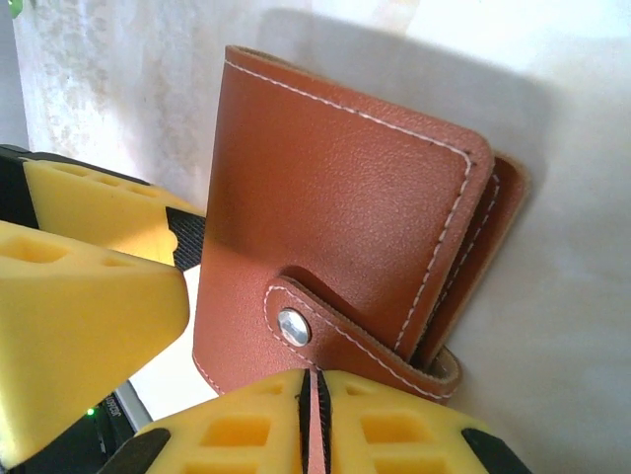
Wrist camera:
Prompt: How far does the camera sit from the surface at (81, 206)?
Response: Maybe 12.7cm.

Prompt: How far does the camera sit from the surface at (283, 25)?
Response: Maybe 10.4cm.

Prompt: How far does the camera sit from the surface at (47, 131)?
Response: Maybe 34.6cm.

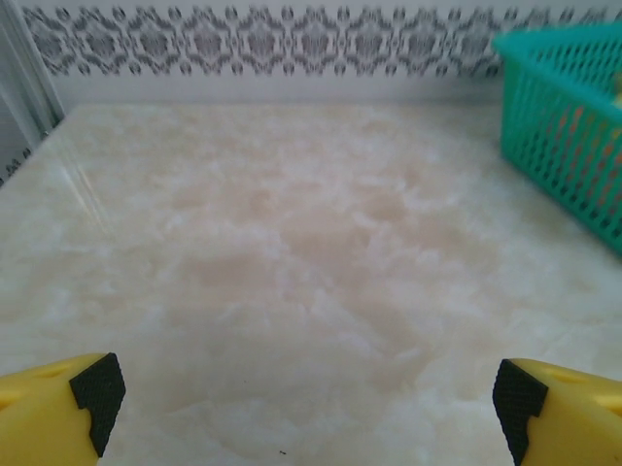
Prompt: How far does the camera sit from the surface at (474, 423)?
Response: Maybe 20.4cm.

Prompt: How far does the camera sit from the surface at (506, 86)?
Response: Maybe 33.2cm.

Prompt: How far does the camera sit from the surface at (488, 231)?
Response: Maybe 31.0cm.

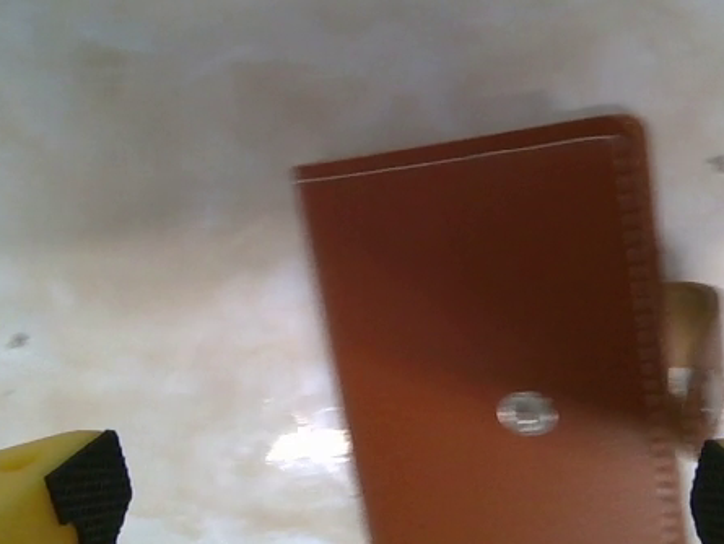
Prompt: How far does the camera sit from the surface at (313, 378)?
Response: Maybe 16.3cm.

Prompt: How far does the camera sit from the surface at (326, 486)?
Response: Maybe 17.0cm.

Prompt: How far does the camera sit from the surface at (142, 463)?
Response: Maybe 17.3cm.

